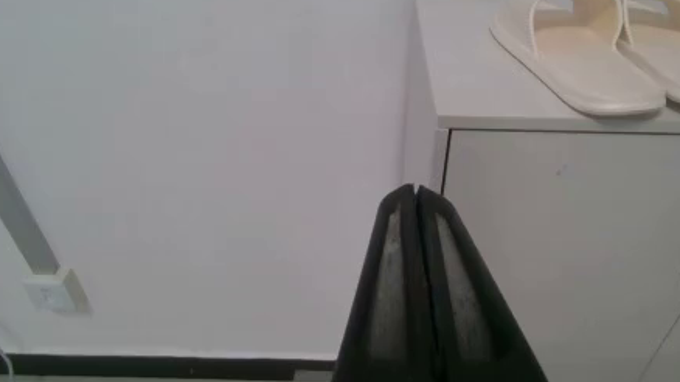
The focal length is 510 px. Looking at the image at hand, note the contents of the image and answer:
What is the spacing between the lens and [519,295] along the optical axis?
377 millimetres

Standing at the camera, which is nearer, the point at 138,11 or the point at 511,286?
the point at 511,286

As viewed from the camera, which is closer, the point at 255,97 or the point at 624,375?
the point at 624,375

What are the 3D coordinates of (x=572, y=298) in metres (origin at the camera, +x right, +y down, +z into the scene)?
(0.181, 0.084, 0.380)

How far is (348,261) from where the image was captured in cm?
69.2

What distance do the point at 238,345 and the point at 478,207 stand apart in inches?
23.69

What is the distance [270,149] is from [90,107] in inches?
7.68

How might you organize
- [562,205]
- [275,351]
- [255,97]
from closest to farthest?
1. [562,205]
2. [255,97]
3. [275,351]

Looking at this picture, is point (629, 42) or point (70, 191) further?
point (70, 191)

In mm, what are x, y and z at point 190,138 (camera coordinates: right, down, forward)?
(-168, -58, 590)

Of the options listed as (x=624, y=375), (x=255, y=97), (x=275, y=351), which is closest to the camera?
(x=624, y=375)

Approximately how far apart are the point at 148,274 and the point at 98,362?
0.792ft

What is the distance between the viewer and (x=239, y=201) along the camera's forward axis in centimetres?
64.0

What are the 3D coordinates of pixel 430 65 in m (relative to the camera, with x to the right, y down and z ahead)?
(0.061, -0.083, 0.343)

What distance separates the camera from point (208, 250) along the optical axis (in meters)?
0.69

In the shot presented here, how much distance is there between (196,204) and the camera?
0.64 m

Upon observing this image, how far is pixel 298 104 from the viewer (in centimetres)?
56.0

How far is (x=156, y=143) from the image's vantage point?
596mm

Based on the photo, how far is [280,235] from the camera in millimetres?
670

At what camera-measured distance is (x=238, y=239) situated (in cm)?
67.7

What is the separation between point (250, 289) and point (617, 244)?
0.52 metres

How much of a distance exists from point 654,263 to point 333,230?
15.30 inches

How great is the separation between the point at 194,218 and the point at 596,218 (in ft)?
1.59
